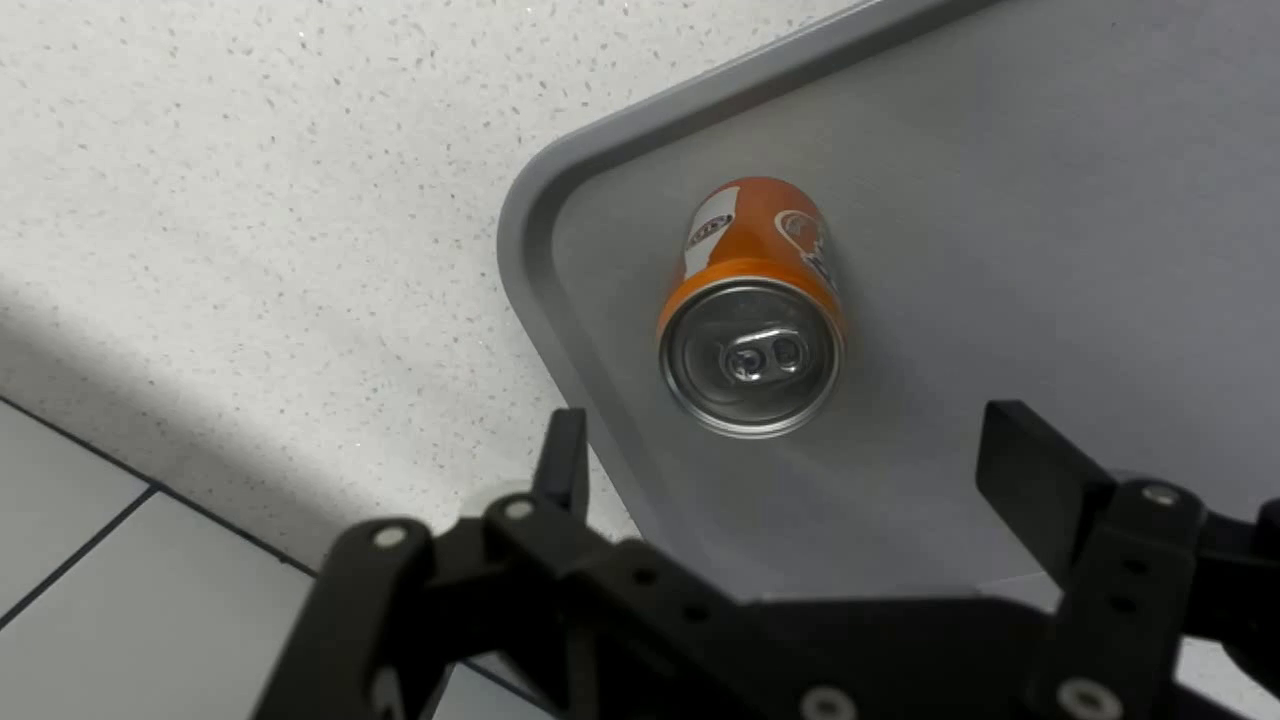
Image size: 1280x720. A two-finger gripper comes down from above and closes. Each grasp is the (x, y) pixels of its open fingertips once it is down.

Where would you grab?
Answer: [[635, 308], [872, 319]]

